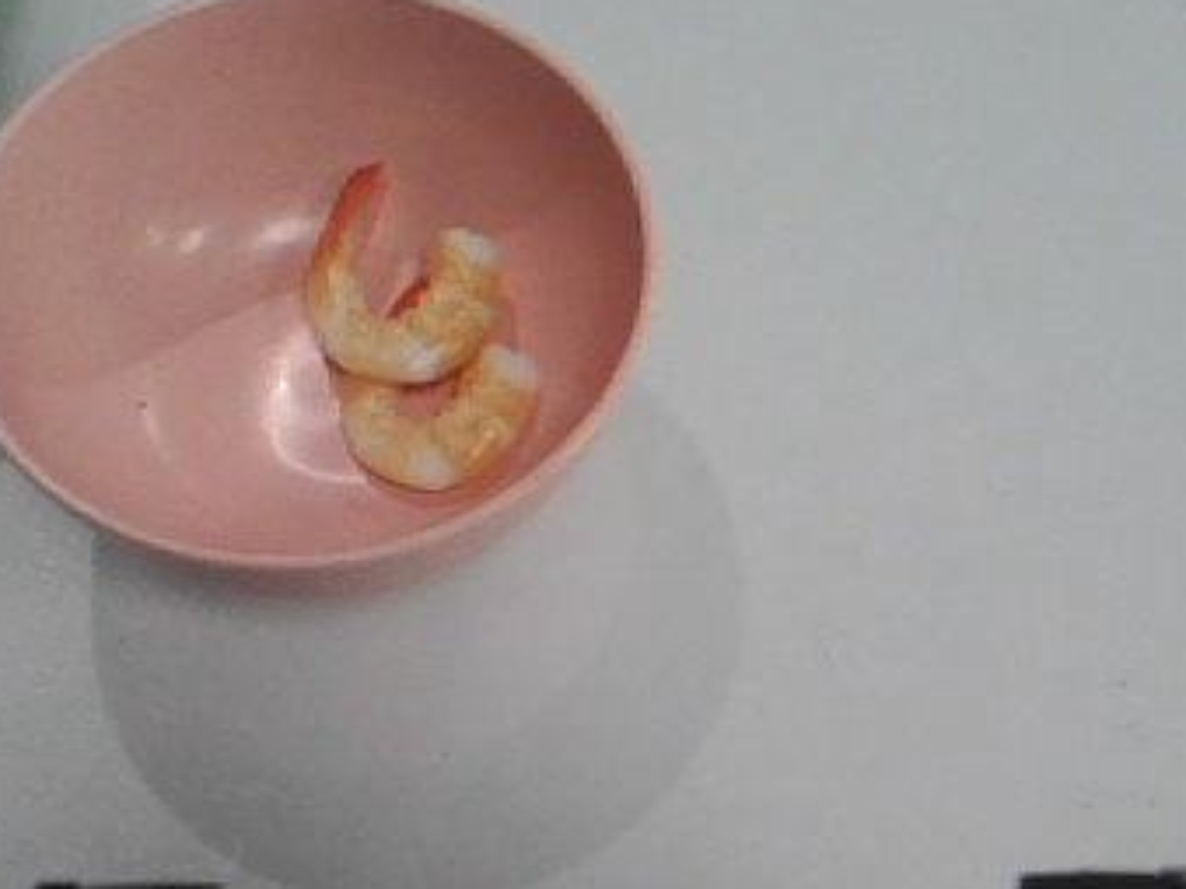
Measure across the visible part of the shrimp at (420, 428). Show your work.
True size ≈ 4.0 cm
Edges: (351, 446), (534, 400)
Apparent size = sqrt((534 - 351)^2 + (446 - 400)^2) = 189 px
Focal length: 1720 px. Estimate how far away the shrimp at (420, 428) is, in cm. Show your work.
Depth = focal length * true size / apparent size = 1720 * 4.0 / 189 = 36.4 cm
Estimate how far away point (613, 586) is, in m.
0.368
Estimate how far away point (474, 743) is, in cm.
35.2
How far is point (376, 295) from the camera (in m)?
0.378
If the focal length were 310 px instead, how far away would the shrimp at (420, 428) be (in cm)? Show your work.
Depth = focal length * true size / apparent size = 310 * 4.0 / 189 = 6.6 cm
